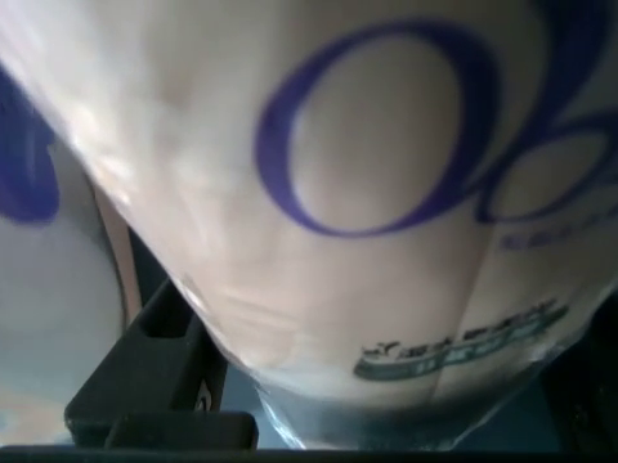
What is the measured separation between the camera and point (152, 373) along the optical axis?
7.6 centimetres

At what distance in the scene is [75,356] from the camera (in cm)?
14.4

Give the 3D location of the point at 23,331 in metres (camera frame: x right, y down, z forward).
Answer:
(-0.081, 0.029, 0.126)

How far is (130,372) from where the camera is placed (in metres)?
0.08

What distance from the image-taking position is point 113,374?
0.08m

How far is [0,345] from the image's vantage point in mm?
120

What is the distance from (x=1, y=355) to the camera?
0.397ft

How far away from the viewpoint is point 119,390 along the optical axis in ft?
0.24

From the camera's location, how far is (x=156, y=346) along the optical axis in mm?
81

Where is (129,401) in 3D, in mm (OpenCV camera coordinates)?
(-29, 28, 71)

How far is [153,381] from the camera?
75 millimetres

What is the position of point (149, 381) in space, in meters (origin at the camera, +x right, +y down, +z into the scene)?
(-0.027, 0.026, 0.075)
